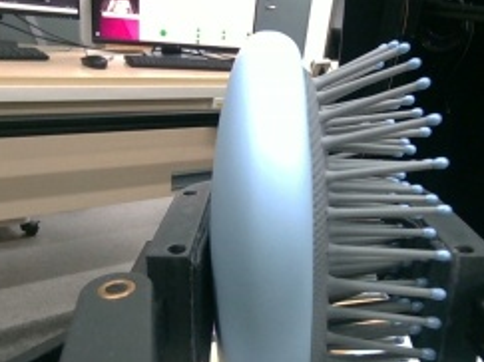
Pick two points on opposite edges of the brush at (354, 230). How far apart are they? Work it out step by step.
Physical size ≈ 4.7 cm
Edge pixels: (212, 230), (435, 230)
Size in pixels = 435 − 212 = 223 px
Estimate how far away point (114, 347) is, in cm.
6.1
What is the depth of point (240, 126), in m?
0.081
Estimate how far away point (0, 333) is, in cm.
126.6
